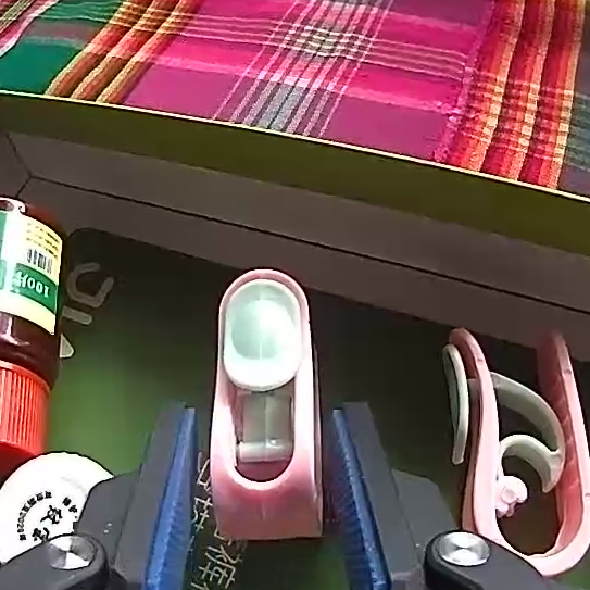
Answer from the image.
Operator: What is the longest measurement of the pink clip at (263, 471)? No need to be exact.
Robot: 5 centimetres
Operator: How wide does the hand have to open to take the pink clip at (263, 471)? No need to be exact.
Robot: 2 centimetres
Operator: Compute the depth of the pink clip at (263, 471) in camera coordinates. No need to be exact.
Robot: 11 centimetres
